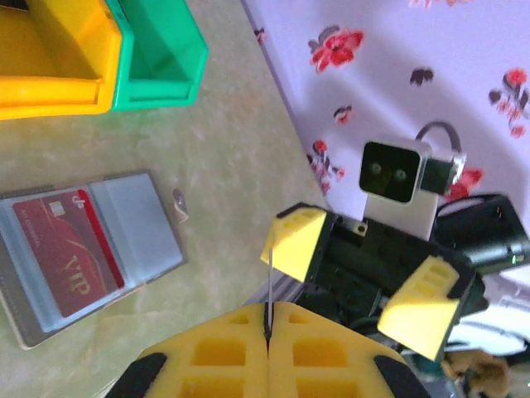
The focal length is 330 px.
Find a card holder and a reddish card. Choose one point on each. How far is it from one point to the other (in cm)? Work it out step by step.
Card holder: pixel (84, 245), depth ≈ 24.9 cm
Reddish card: pixel (65, 235), depth ≈ 23.9 cm
Difference in the image plane ≈ 1.2 cm
Depth difference = 24.9 - 23.9 = 1.0 cm
Straight-line distance = √(difference in the image plane² + depth difference²) = √(1.2² + 1.0²) = 1.6 cm
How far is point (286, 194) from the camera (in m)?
0.572
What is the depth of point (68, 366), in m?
0.223
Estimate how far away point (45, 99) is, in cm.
23.3
